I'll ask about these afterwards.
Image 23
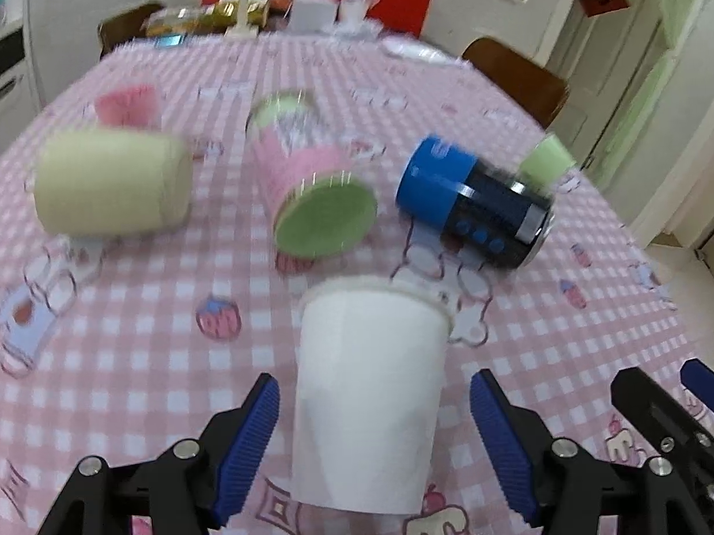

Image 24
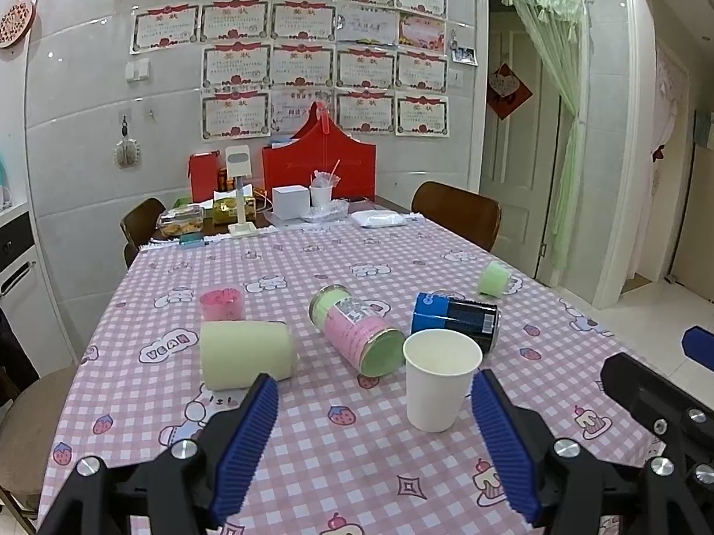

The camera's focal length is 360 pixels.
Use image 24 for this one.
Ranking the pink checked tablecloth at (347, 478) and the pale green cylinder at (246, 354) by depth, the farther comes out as the pale green cylinder.
